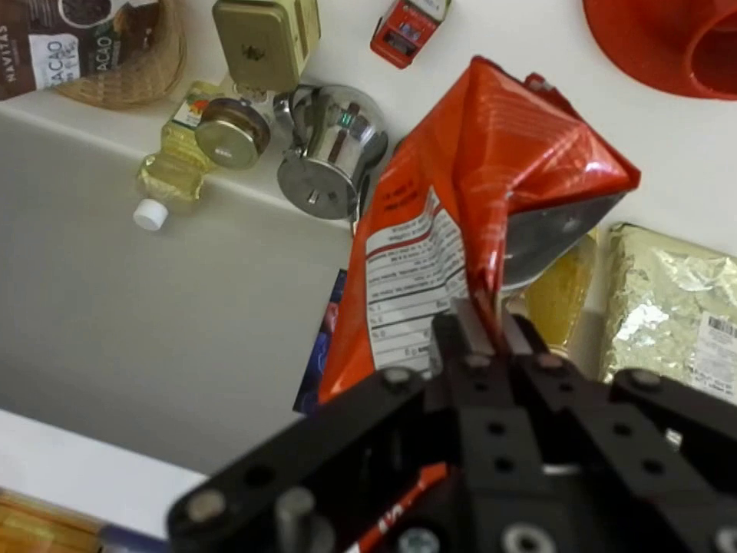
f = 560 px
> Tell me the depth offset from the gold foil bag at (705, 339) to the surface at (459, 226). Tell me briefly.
Close to -0.519 metres.
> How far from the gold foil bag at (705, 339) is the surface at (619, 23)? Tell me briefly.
Straight line: 0.401 metres.
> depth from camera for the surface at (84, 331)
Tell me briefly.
Estimated at 0.584 metres.
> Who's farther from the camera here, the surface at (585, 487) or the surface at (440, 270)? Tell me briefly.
I'd go with the surface at (440, 270).
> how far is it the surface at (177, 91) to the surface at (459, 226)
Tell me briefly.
Approximately 0.628 metres.
